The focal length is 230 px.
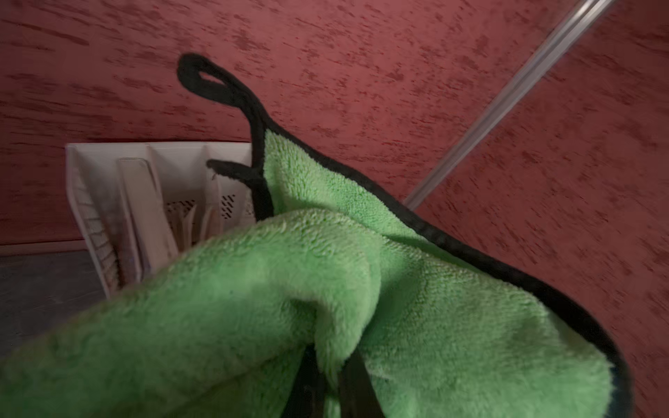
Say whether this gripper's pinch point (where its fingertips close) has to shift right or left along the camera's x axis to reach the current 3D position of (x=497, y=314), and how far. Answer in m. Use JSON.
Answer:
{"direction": "right", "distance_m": 0.058}

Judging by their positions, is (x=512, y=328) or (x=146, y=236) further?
(x=146, y=236)

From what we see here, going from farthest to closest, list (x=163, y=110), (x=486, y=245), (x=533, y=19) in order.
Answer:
(x=486, y=245) > (x=533, y=19) > (x=163, y=110)

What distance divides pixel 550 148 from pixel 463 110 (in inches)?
8.35

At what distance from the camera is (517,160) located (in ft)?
1.999

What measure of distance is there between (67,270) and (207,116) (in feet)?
1.280

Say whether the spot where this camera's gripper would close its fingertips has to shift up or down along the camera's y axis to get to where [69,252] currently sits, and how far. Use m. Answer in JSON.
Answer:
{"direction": "down", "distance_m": 0.032}

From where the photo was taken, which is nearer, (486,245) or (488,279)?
(488,279)

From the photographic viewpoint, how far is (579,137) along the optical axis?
0.512m

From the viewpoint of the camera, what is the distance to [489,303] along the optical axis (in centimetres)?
8.4

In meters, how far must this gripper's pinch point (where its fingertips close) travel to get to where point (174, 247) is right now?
0.296

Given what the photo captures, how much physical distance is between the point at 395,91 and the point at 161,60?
1.311 ft

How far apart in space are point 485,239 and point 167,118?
31.50 inches

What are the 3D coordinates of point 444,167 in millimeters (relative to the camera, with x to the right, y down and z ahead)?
(364, -120, 759)

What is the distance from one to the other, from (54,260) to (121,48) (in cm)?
41.1

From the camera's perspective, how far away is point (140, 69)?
12.27 inches

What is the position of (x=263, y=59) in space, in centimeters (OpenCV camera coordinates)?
(-10.3, -20.8, 35.1)

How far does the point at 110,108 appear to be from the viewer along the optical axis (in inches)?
13.13

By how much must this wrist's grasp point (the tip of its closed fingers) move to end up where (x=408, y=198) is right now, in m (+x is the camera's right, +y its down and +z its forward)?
(0.283, -0.083, 0.778)

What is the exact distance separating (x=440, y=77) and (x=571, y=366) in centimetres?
54.8

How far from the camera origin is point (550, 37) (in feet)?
1.709

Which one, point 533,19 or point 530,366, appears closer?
point 530,366

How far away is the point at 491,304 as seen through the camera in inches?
3.31

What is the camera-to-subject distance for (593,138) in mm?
495

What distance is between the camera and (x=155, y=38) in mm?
292

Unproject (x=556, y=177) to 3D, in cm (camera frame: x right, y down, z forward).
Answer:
(52.4, -6.6, 54.7)

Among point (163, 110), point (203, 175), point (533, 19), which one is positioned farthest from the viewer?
point (533, 19)
